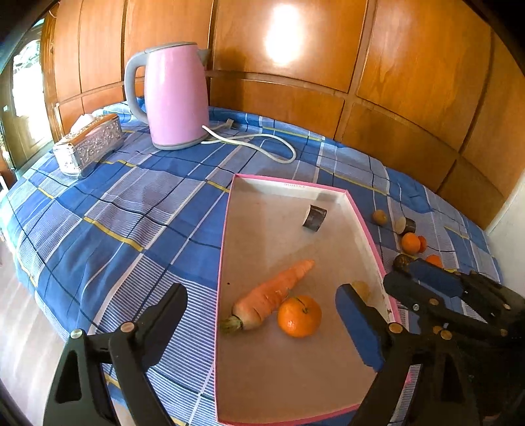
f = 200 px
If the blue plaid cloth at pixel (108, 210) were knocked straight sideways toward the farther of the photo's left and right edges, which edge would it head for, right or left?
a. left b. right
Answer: b
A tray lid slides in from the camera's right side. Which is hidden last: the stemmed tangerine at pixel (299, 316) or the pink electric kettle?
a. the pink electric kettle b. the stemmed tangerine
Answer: a
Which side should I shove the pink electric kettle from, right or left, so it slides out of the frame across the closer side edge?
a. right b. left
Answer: a
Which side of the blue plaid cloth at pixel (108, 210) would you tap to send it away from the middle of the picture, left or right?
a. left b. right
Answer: b
